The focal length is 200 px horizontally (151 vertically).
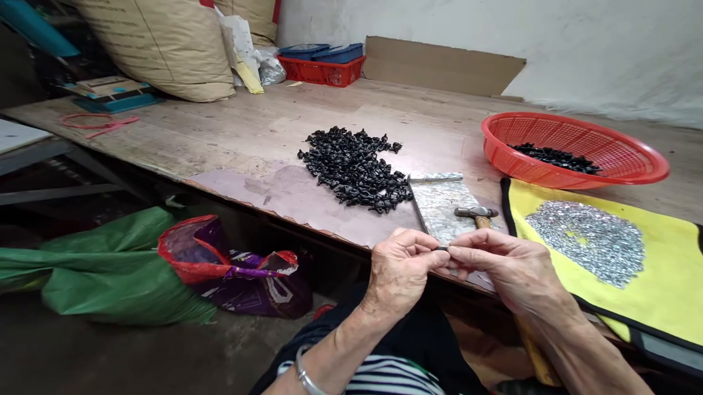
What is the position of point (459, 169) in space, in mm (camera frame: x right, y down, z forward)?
(243, -85, 452)

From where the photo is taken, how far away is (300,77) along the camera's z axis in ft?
2.653

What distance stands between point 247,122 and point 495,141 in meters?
0.625

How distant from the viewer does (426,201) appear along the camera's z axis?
0.365 meters

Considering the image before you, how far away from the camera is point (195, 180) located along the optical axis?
1.348 feet

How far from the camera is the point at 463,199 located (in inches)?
14.64

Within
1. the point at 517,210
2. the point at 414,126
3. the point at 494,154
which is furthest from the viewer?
the point at 414,126

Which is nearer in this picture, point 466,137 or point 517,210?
point 517,210

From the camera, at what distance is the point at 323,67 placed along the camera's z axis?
0.733 meters

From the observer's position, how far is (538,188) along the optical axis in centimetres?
40.0

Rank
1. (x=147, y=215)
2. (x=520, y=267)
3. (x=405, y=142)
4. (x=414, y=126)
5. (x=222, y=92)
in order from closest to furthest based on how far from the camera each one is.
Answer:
1. (x=520, y=267)
2. (x=405, y=142)
3. (x=414, y=126)
4. (x=222, y=92)
5. (x=147, y=215)

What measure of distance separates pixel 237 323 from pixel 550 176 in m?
1.190

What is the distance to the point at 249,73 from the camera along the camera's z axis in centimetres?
71.0

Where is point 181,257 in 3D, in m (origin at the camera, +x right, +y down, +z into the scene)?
(-0.421, 0.194, 0.532)

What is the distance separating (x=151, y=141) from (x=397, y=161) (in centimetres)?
61.3

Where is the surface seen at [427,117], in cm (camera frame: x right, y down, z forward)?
(24.8, -34.6, 63.3)

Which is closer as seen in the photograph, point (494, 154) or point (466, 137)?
point (494, 154)

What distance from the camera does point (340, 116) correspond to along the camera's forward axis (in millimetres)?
617

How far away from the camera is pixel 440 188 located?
0.391 meters

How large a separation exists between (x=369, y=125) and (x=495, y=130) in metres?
0.323

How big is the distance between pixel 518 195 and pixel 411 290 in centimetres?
34.7

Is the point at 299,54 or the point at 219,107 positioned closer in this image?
the point at 219,107

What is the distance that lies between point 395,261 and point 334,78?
3.008ft
